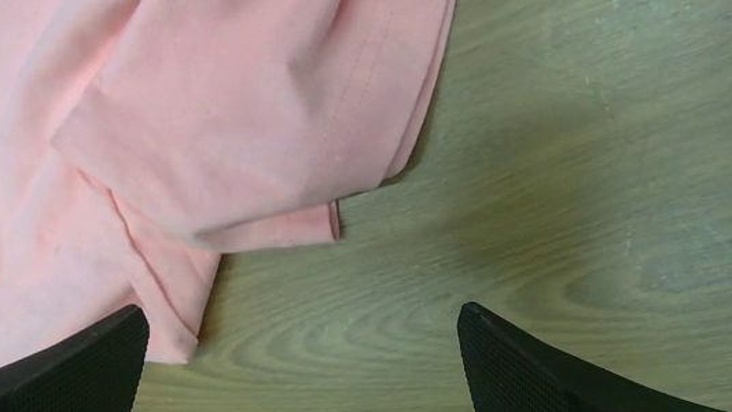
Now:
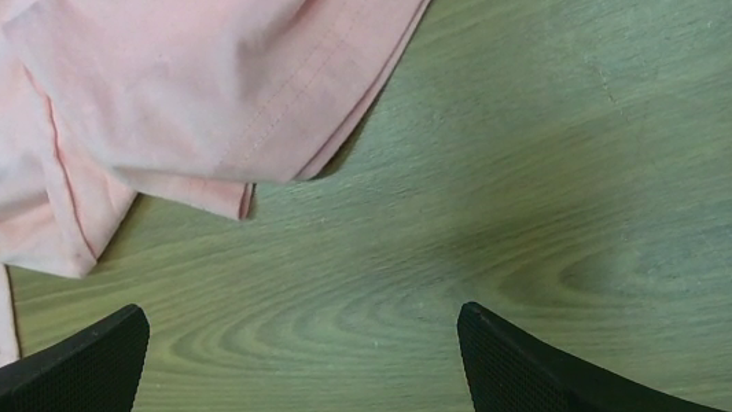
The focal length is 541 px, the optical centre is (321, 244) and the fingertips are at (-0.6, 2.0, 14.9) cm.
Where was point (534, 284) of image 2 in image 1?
[539, 300]
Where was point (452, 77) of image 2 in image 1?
[455, 98]
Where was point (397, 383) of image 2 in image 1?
[406, 395]
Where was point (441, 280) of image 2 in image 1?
[449, 295]
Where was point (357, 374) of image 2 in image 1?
[366, 387]
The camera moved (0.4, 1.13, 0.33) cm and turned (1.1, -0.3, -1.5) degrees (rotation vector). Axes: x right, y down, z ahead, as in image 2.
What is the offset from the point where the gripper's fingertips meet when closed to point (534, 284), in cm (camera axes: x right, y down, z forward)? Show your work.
In image 1: (539, 300)
Lens distortion: small
With the camera's turn undone = (539, 300) rotated by (-1.1, 0.3, 1.5) degrees = (541, 316)
Parallax in y = 316 - 284 = 32 px
Pixels from centre = 316 - 244 = 72 px
Depth = (focal length * move down - pixels from centre * move ahead) / parallax = (541 * 1.13 - 72 * 0.33) / 32 = (611.33 - 23.76) / 32 = 587.57 / 32 = 18.4 cm
Right of the camera = (x - centre x) * depth / focal length = (534 - 321) * 18.4 / 541 = 7.2 cm
Down from the camera = (y - centre y) * depth / focal length = (284 - 244) * 18.4 / 541 = 1.4 cm
Offset = (right, down, depth) - fingertips = (7.2, 1.4, 18.4) - (-0.6, 2.0, 14.9) = (7.8, -0.6, 3.5) cm
Between the fingers? no
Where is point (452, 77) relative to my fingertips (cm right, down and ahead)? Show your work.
In image 1: (455, 98)
Lens distortion: small
With the camera's turn undone = (455, 98) rotated by (-1.1, 0.3, 1.5) degrees = (461, 112)
Parallax in y = 112 - 77 = 35 px
Pixels from centre = 112 - 244 = -132 px
Depth = (focal length * move down - pixels from centre * move ahead) / parallax = (541 * 1.13 - (-132) * 0.33) / 35 = (611.33 - (-43.56)) / 35 = 654.89 / 35 = 18.7 cm
Right of the camera = (x - centre x) * depth / focal length = (452 - 321) * 18.7 / 541 = 4.5 cm
Down from the camera = (y - centre y) * depth / focal length = (77 - 244) * 18.7 / 541 = -5.8 cm
Offset = (right, down, depth) - fingertips = (4.5, -5.8, 18.7) - (-0.6, 2.0, 14.9) = (5.1, -7.8, 3.8) cm
Between the fingers? no
